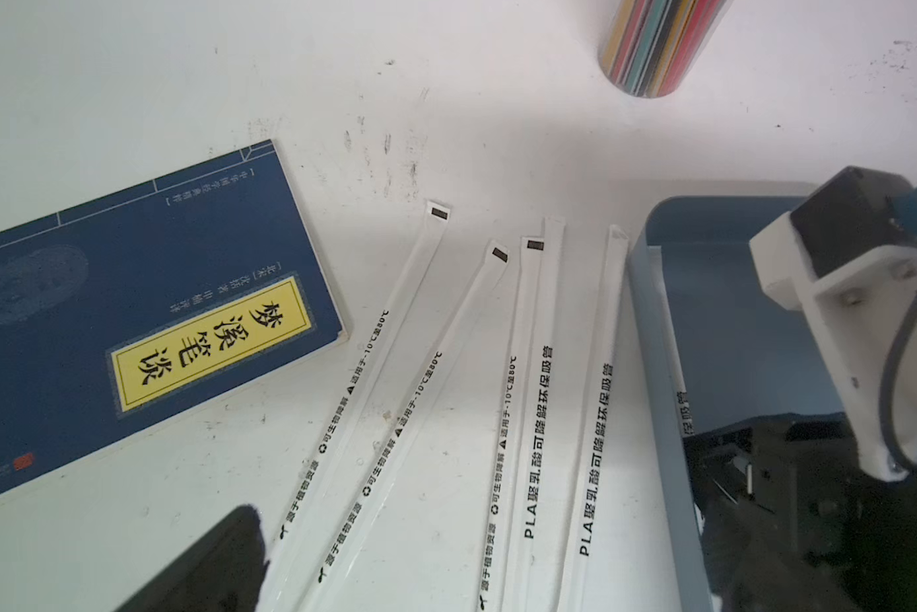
[INFO] the yellow label left/right of gripper: left
[INFO] the blue book separation from fingertips: 24.4 cm
[INFO] jaw tips to the yellow label forward along the approach axis: 12.3 cm
